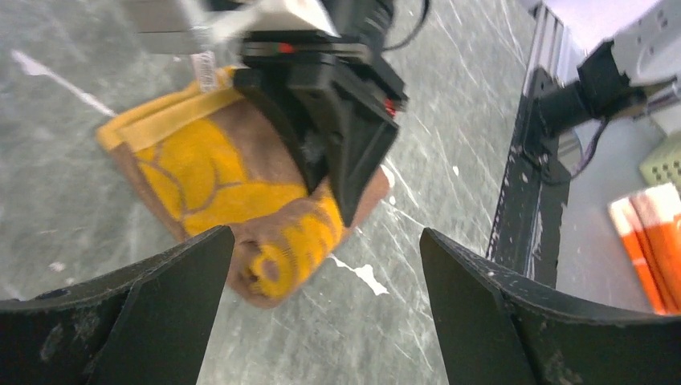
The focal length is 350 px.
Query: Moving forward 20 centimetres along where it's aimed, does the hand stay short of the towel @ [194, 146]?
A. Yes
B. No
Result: B
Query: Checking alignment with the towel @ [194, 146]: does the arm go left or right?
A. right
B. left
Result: B
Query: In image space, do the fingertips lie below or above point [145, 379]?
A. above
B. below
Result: A
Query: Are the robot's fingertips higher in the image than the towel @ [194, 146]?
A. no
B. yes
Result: A
